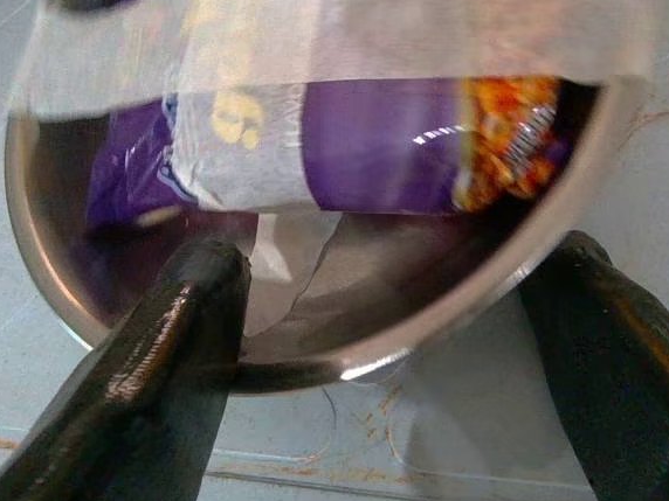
Which is closer to where the photo was taken from, the spot at pixel 84,256 or the spot at pixel 566,303? Answer in a sentence.
Comparing the spot at pixel 84,256 and the spot at pixel 566,303, the smaller distance from the camera belongs to the spot at pixel 566,303.
Which is closer to where the photo was taken from, the spot at pixel 464,298 or the spot at pixel 408,252? Answer in a sentence.
Comparing the spot at pixel 464,298 and the spot at pixel 408,252, the smaller distance from the camera belongs to the spot at pixel 464,298.
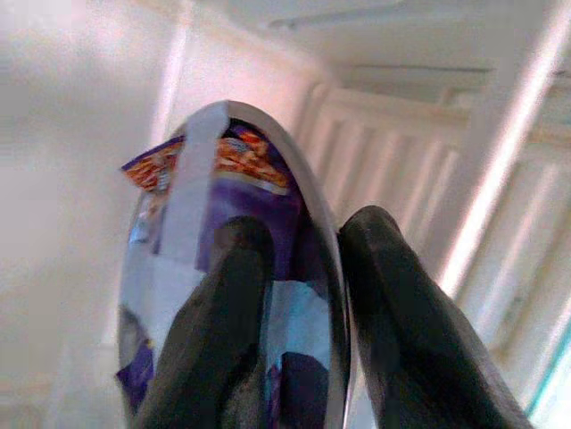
Which is closer to where the photo was taken from, the packet at 195,269 or the spot at pixel 426,287? Answer in a sentence.
Comparing the packet at 195,269 and the spot at pixel 426,287, the smaller distance from the camera belongs to the spot at pixel 426,287.
Which is closer to where the photo was taken from, the spot at pixel 293,353 or the spot at pixel 195,262? Answer in a sentence.
Comparing the spot at pixel 293,353 and the spot at pixel 195,262, the smaller distance from the camera belongs to the spot at pixel 293,353.
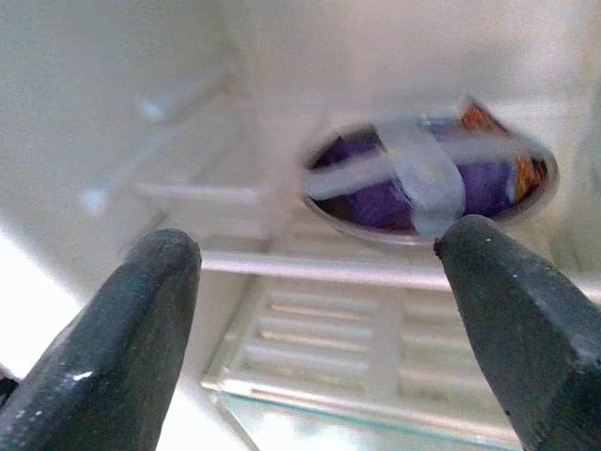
Which is closer to where the photo was taken from, the spot at pixel 508,384 or the spot at pixel 164,78? Answer in a sentence.
Comparing the spot at pixel 508,384 and the spot at pixel 164,78, the smaller distance from the camera belongs to the spot at pixel 508,384.
Which is closer to where the photo was taken from, the spot at pixel 359,62 or the bowl at 426,178? Answer in a sentence.
Comparing the spot at pixel 359,62 and the bowl at 426,178, the smaller distance from the camera belongs to the bowl at 426,178.
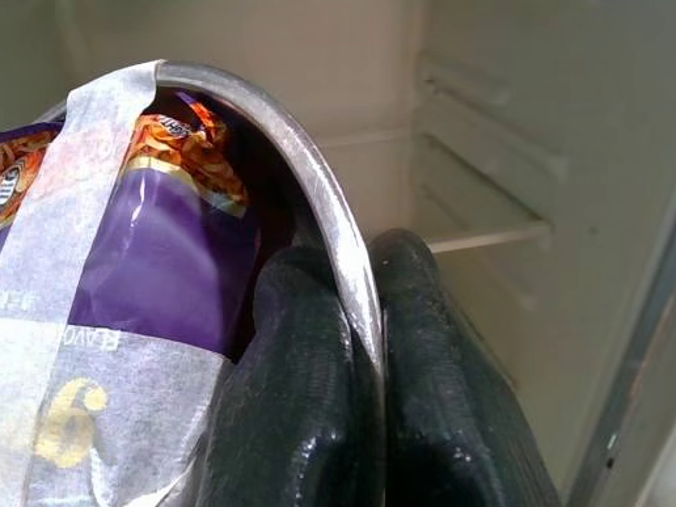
Which is closer to where the photo was taken from, the spot at pixel 169,358 or the spot at pixel 459,353? Answer in a sentence.
Comparing the spot at pixel 169,358 and the spot at pixel 459,353, the smaller distance from the camera belongs to the spot at pixel 459,353.
